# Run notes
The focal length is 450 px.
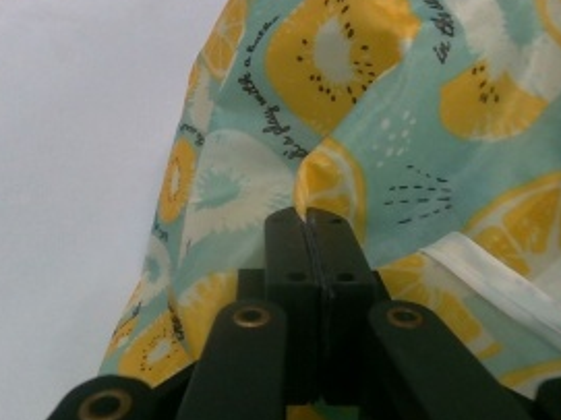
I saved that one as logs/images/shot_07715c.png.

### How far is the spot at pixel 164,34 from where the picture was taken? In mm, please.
about 351 mm

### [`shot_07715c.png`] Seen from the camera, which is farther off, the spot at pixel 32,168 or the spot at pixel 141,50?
the spot at pixel 141,50

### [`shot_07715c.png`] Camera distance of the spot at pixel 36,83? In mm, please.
about 307 mm

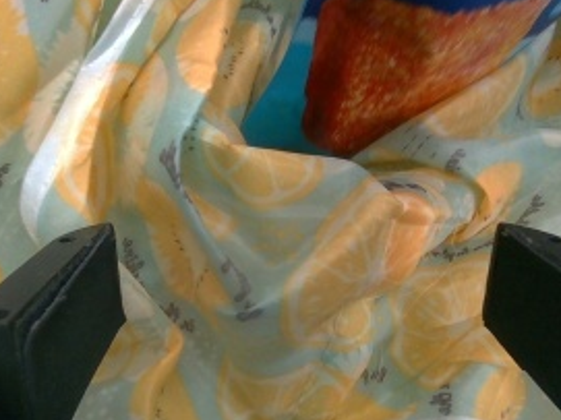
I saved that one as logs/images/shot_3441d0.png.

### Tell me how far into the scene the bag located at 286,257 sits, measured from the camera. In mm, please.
about 109 mm

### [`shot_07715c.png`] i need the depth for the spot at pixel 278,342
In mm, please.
about 66 mm

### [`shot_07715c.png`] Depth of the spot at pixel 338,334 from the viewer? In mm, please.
about 80 mm

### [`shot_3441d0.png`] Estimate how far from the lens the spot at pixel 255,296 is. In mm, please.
about 108 mm

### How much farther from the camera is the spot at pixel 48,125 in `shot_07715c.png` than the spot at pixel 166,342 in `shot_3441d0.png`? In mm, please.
203 mm

